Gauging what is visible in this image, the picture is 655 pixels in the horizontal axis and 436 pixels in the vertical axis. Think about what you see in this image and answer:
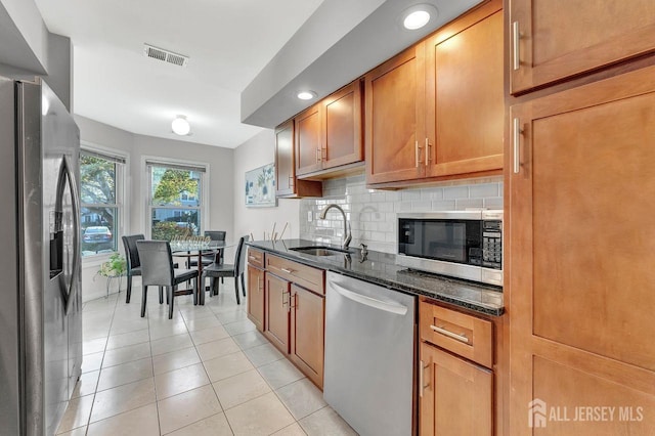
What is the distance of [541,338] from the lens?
0.87m

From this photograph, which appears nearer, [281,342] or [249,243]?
[281,342]

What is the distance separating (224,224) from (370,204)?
13.1ft

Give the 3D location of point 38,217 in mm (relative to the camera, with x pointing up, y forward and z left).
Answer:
(2, 1275, 1315)

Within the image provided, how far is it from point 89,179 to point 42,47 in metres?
2.46

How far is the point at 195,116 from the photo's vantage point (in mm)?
3807

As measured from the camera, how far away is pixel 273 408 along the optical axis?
1777mm

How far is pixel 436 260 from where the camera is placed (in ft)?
4.60

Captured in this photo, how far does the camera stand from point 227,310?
140 inches

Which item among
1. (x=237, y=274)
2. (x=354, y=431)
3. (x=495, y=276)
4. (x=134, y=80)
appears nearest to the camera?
(x=495, y=276)

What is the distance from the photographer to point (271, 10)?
6.05 feet

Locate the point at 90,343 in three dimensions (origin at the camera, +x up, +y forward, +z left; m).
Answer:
(-1.18, 2.63, 2.22)

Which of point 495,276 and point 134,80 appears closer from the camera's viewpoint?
point 495,276

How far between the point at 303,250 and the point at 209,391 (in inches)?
50.3

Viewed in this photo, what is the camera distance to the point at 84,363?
2271 mm

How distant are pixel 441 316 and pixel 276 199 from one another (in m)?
3.11

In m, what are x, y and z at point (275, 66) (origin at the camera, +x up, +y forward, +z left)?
(1.24, 2.30, 0.42)

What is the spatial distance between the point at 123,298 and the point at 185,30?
3.73m

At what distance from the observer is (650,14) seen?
2.28 ft

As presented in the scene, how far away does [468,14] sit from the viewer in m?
1.33

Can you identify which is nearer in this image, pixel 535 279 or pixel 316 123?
pixel 535 279

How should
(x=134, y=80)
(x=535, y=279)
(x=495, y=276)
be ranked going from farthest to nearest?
(x=134, y=80), (x=495, y=276), (x=535, y=279)

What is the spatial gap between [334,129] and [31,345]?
6.91 ft
